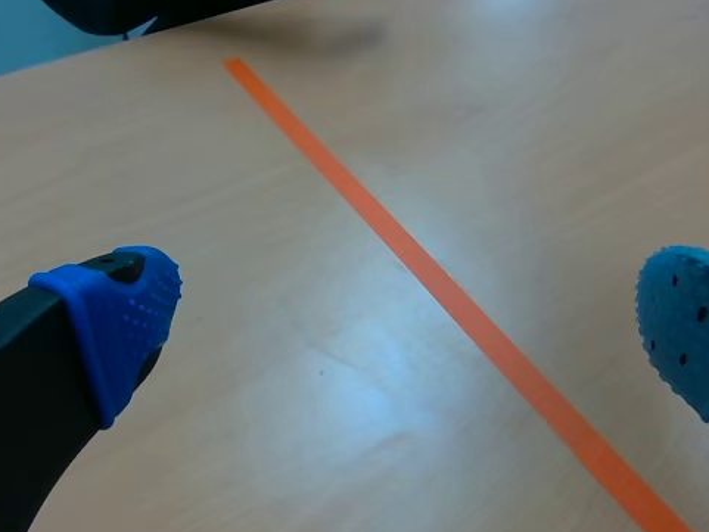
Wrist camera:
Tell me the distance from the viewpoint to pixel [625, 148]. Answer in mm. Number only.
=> 459
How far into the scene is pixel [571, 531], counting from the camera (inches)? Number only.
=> 11.3
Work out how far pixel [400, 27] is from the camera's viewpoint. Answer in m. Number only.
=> 0.572
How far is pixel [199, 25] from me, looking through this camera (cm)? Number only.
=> 58.0
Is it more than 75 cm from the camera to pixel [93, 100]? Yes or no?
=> No
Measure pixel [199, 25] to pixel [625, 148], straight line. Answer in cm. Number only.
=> 42.2
